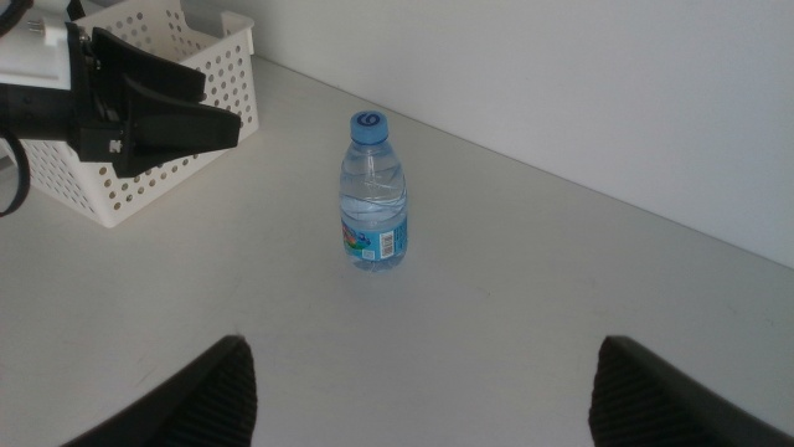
Question: Estimate, in the real 3D scene, the distance from the dustbin at x=231, y=85 to the bottle at x=376, y=193. (Unit: cm) No need to be exact. Format: JSON
Answer: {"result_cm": 30}

Question: The dustbin or the bottle, farther from camera? Format: JSON
Answer: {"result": "dustbin"}

Question: the bottle how wide
(Unit: cm) No need to be exact. Format: JSON
Answer: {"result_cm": 6}

